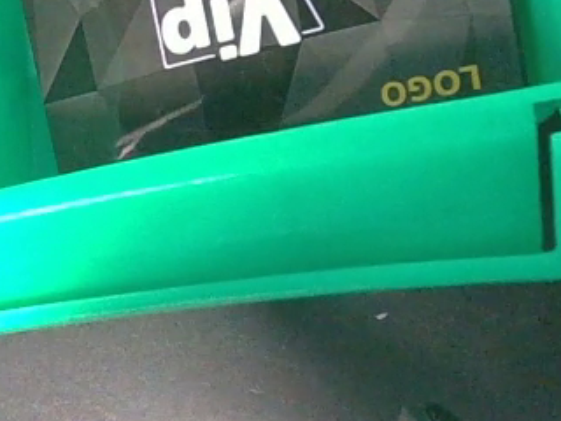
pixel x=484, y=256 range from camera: 9cm
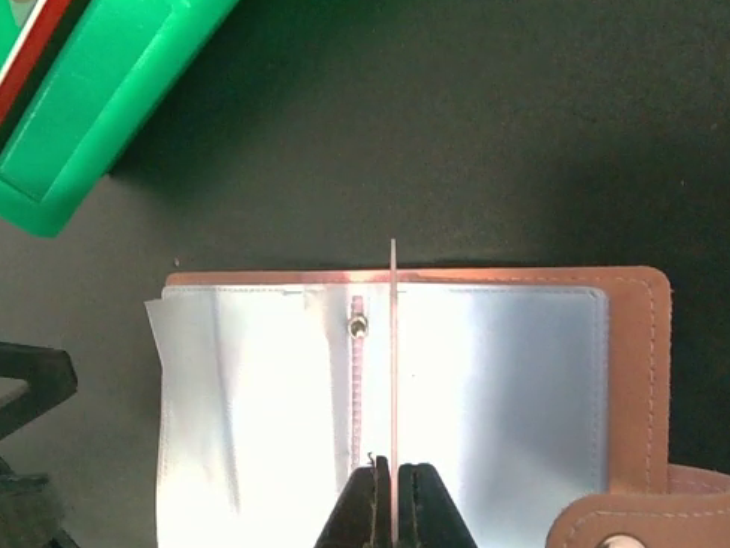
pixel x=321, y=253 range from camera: 17cm
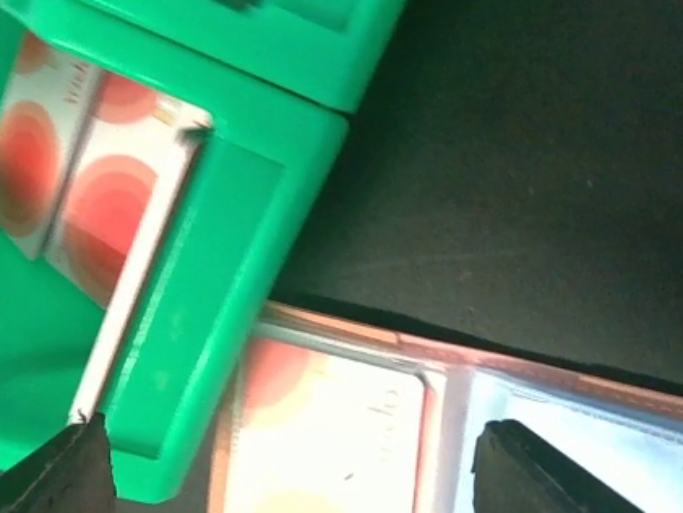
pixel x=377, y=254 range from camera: 17cm
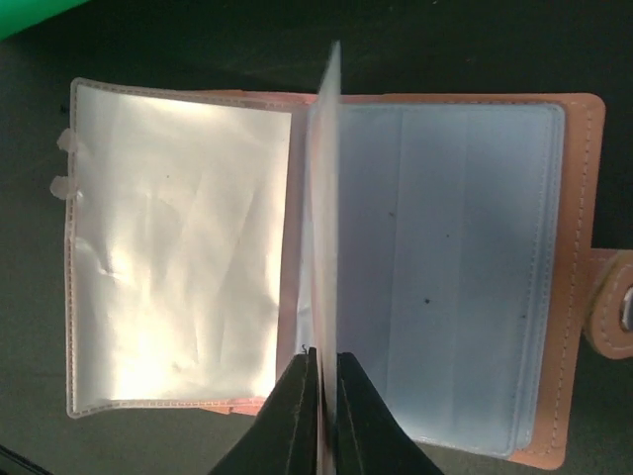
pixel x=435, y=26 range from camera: 11cm
